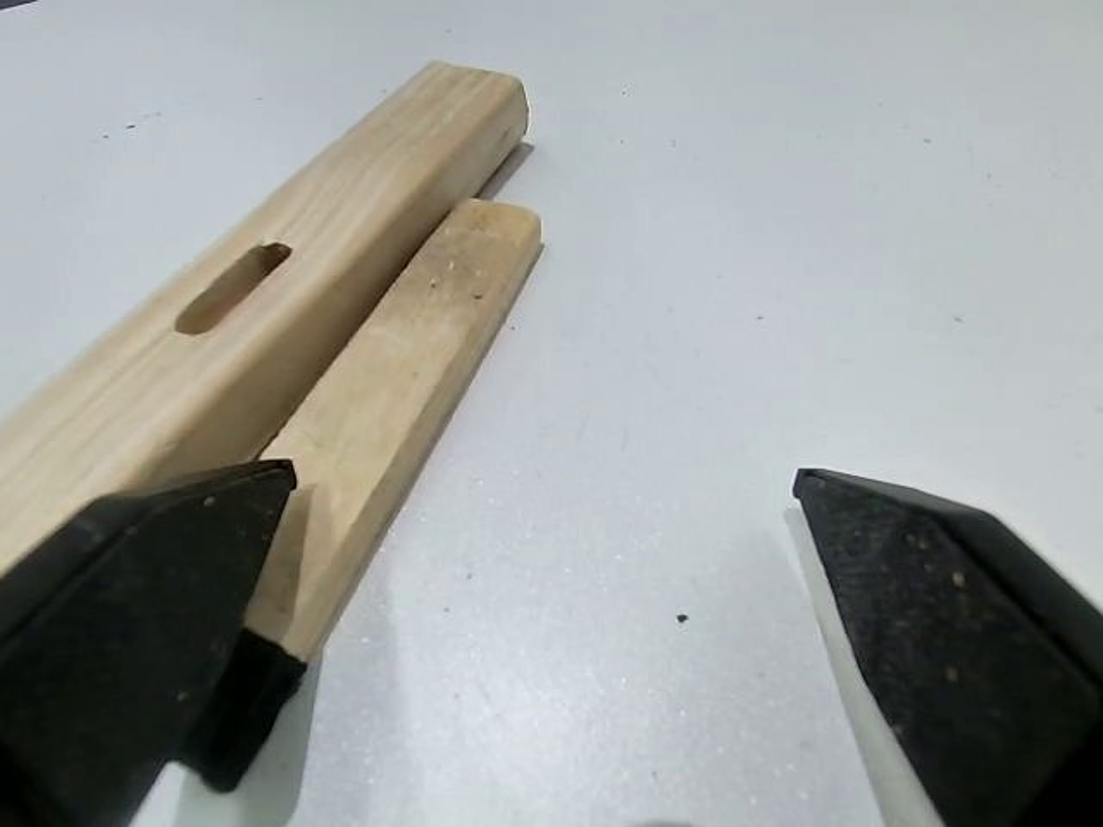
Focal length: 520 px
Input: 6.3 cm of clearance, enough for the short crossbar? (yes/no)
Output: yes
